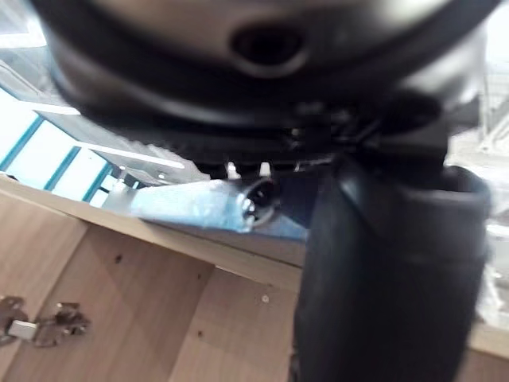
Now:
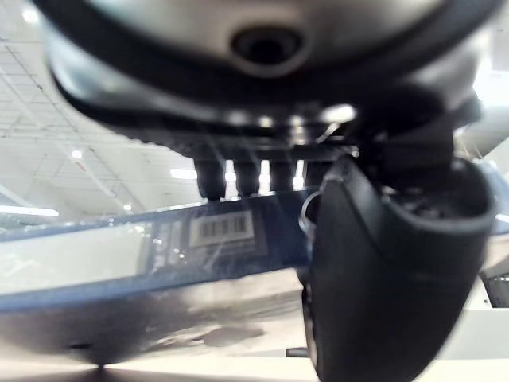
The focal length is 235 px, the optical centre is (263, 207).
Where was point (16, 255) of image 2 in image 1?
hidden
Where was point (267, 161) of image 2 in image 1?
on the gripper
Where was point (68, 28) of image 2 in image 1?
on the gripper
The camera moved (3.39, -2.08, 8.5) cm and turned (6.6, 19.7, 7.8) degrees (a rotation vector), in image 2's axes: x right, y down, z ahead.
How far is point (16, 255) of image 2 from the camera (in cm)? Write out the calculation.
Same point in image 1: hidden, so can't triangulate
Estimated depth ≈ 10.1 cm
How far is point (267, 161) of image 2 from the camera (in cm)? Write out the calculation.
Same point in image 1: it moves with the camera, so can't triangulate
Estimated depth ≈ 7.0 cm
